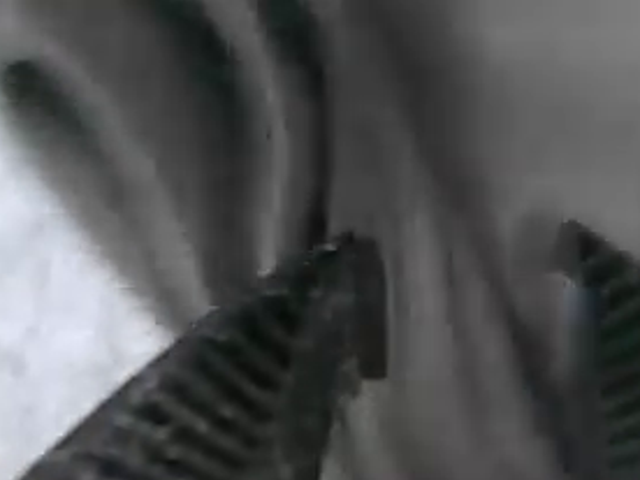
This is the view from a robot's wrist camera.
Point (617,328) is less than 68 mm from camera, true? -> No.
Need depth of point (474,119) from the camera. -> 135 mm.
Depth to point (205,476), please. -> 96 mm.
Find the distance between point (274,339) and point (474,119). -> 41 mm.
